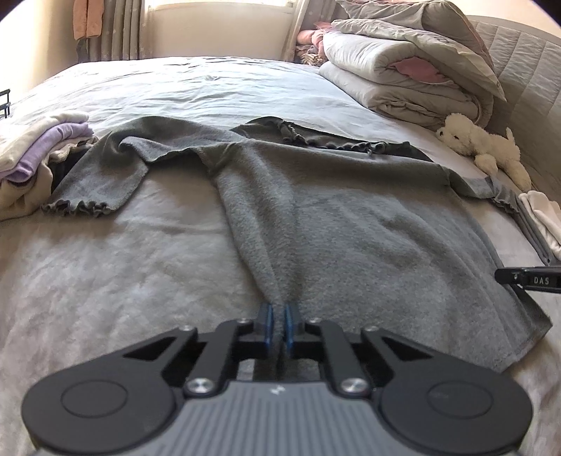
Question: Which has more distance from the camera: pixel (x=124, y=52) or pixel (x=359, y=178)? Answer in a sentence.
Answer: Looking at pixel (x=359, y=178) and pixel (x=124, y=52), the one further back is pixel (x=124, y=52).

Question: Pixel (x=128, y=75) closer than 200 centimetres to the lens? Write 1 for yes and 0 for no.
Answer: 1

Question: depth from camera for pixel (x=168, y=37)
Answer in a sentence.
Answer: The distance from the camera to pixel (x=168, y=37) is 167.6 centimetres.

Question: Estimate depth: pixel (x=114, y=216). Answer in a sentence.
Answer: Pixel (x=114, y=216) lies at roughly 20.5 centimetres from the camera.

Question: Would you say pixel (x=212, y=314) sits under 10 centimetres away from the camera? Write 1 for yes and 0 for no.
Answer: 0

Question: How far does pixel (x=161, y=184) sit from pixel (x=168, y=37)? Answer in a sentence.
Answer: The distance from pixel (x=168, y=37) to pixel (x=161, y=184) is 250.5 centimetres.

Question: Camera-to-pixel (x=161, y=184) range? Answer in a sentence.
Answer: Pixel (x=161, y=184) sits 24.6 centimetres from the camera.

Question: How far is pixel (x=359, y=178) away from pixel (x=124, y=52)? Answer in a sentence.
Answer: Pixel (x=359, y=178) and pixel (x=124, y=52) sit about 258.2 centimetres from each other.

